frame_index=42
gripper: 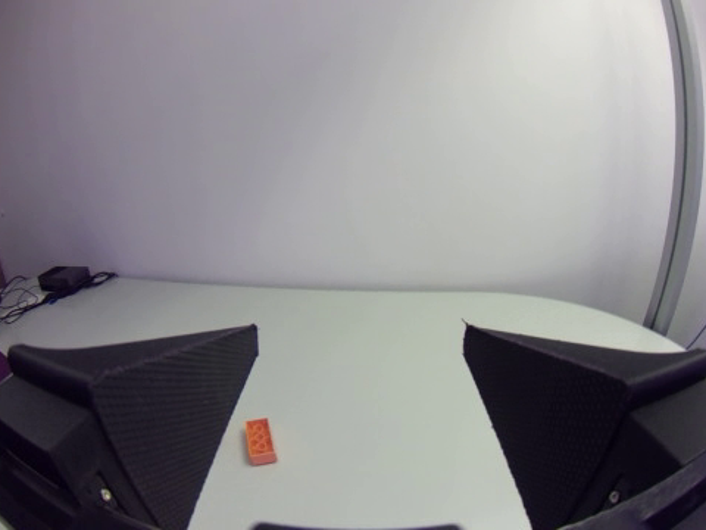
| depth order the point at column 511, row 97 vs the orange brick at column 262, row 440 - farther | point at column 511, row 97 |
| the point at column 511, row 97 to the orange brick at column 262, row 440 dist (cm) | 77.2 |
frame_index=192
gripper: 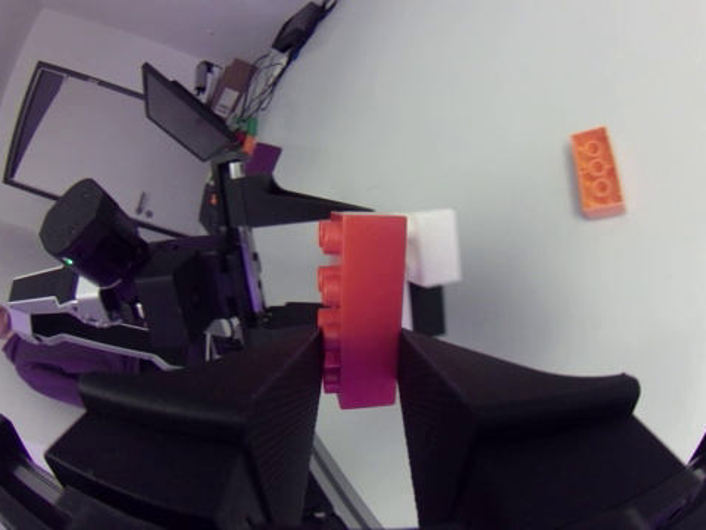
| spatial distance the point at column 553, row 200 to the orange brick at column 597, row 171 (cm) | 4.6 |
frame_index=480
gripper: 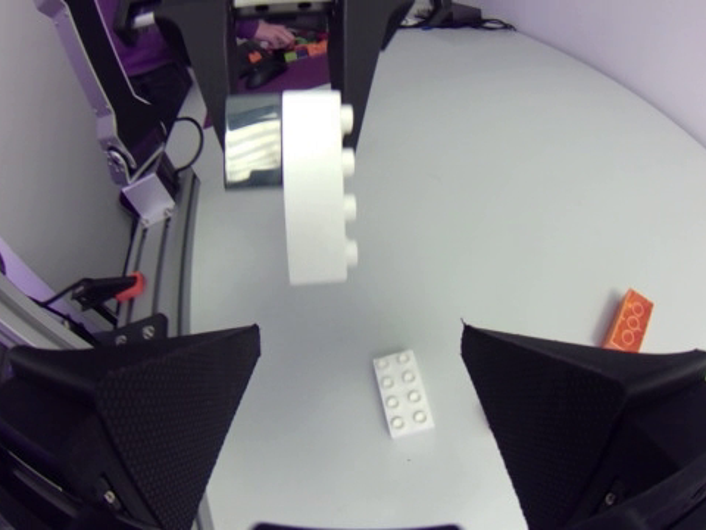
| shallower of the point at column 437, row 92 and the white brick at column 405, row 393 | white brick at column 405, row 393 |
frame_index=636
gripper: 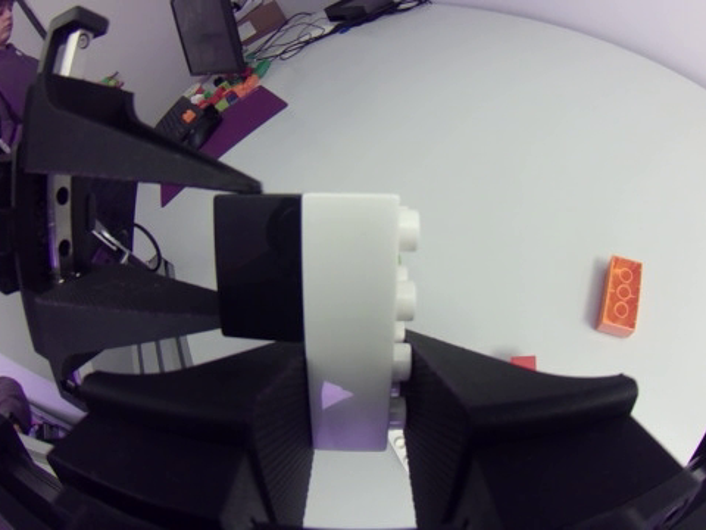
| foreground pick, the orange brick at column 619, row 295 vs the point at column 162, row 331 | point at column 162, row 331 |
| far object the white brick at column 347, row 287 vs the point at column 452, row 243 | point at column 452, row 243 |
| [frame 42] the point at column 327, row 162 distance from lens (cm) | 72.1 |
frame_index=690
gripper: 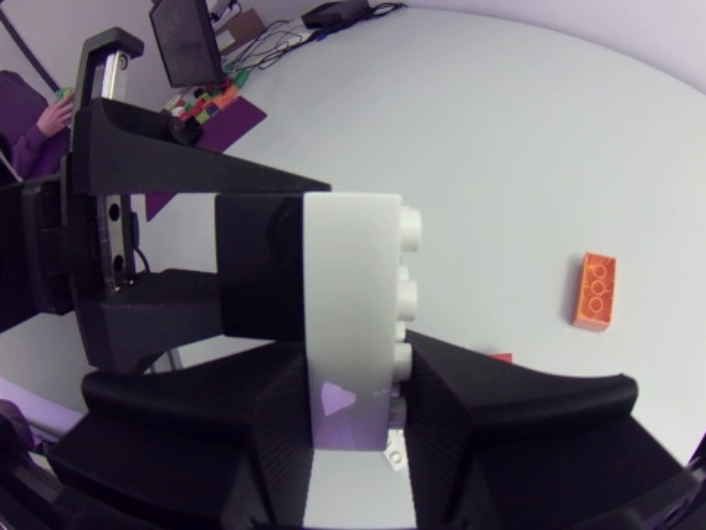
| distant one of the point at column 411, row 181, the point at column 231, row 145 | point at column 231, row 145 |
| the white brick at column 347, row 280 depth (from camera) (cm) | 7.7 |
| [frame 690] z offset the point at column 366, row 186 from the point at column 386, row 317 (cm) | 33.3 |
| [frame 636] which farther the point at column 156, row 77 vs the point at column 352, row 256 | point at column 156, row 77 |
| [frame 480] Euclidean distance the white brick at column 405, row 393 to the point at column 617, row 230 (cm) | 28.7 |
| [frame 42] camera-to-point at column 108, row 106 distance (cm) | 73.6 |
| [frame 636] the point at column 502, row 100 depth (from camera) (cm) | 39.5 |
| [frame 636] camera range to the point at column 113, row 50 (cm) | 132.7 |
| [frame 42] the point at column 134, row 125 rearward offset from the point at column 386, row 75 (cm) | 11.9 |
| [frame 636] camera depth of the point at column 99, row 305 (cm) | 7.9 |
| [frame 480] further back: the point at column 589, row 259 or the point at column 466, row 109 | point at column 466, row 109 |
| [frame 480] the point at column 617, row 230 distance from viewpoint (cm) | 28.3 |
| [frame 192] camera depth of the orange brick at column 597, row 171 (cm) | 18.6 |
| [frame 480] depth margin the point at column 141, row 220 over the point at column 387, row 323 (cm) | 10.2 |
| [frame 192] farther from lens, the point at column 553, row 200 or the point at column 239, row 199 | point at column 553, row 200 |
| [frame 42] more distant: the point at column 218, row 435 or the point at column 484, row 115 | point at column 484, row 115 |
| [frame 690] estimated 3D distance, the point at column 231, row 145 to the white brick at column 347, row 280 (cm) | 66.0 |
